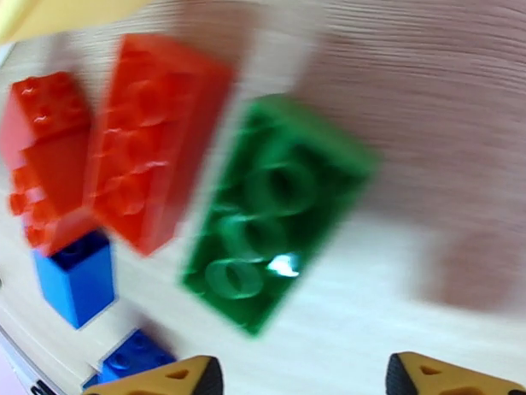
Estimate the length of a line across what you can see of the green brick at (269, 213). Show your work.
Real size ≈ 3.0 cm
Endpoints: (220, 177), (318, 248)
Size in the image = √((318 − 220)² + (248 − 177)²) = 121 px
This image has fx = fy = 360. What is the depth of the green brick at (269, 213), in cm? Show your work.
Depth = focal length × real size ÷ size in the image = 360 × 3.0 ÷ 121 = 8.9 cm
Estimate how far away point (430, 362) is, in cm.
7.9
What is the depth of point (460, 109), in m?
0.083
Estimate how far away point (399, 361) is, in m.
0.082
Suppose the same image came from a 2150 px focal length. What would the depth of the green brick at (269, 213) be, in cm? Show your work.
Depth = focal length × real size ÷ size in the image = 2150 × 3.0 ÷ 121 = 53.3 cm
